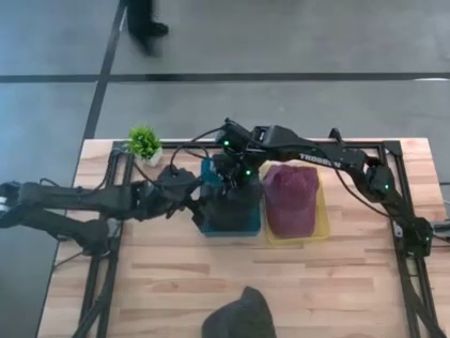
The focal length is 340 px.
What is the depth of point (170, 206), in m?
0.832
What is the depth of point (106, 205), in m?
0.737
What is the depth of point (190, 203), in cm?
87.8
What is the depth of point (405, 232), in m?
0.903
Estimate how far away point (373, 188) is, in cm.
74.0
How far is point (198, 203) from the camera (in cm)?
86.3
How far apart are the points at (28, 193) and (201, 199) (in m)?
0.377
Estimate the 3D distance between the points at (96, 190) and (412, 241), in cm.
79.8
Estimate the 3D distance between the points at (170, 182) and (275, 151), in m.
0.243
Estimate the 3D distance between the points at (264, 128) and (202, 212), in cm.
25.4
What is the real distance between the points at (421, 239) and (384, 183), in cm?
24.7
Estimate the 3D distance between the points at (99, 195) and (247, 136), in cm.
35.2
